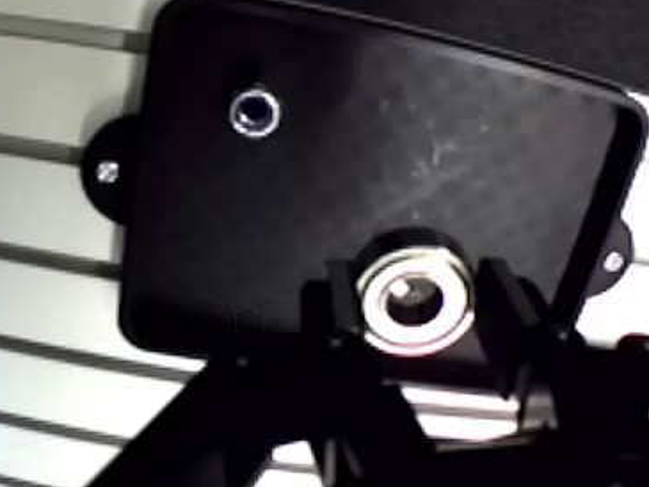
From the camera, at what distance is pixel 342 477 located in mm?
104

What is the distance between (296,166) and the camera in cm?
26.5

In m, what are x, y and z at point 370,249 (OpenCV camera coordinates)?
(0.012, 0.002, 0.181)

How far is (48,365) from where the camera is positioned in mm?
305

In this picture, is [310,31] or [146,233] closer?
[310,31]

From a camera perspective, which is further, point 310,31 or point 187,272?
point 187,272

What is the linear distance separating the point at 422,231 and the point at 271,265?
0.379 ft

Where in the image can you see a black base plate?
[312,162]

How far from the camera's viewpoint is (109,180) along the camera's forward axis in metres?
0.256

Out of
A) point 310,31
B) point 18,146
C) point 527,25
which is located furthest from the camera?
point 527,25

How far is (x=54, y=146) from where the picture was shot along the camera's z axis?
0.862 ft

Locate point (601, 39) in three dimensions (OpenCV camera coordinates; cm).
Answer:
(54.3, -39.1, 120.9)

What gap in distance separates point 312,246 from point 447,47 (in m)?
0.097

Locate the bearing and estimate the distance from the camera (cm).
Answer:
[413,299], 18.3 cm

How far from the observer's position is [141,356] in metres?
0.306

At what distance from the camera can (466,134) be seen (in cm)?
26.4

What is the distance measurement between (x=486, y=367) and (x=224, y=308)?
12.6 cm

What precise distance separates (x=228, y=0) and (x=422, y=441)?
183 mm

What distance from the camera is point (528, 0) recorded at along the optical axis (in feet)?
3.836
